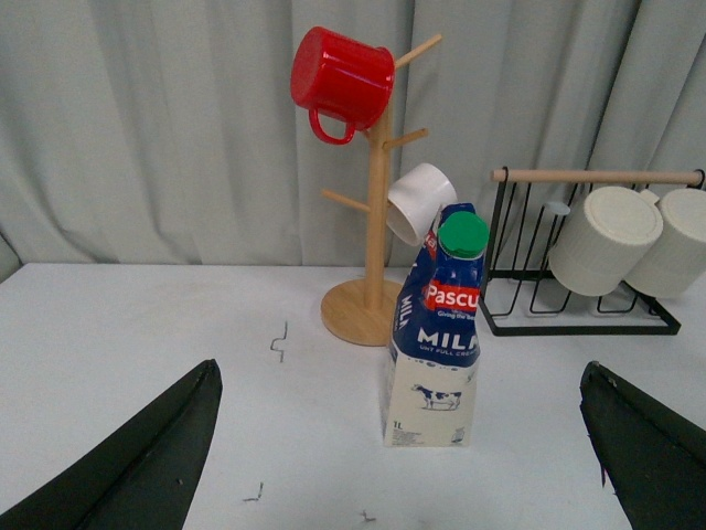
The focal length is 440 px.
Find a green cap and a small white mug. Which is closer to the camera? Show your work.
Green cap: pixel (464, 234), depth: about 28.6 cm
Small white mug: pixel (425, 190), depth: about 46.9 cm
Compare the depths: 28.6 < 46.9
Closer: green cap
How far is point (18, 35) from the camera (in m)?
0.449
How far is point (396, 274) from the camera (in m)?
0.629
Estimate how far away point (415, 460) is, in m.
0.374
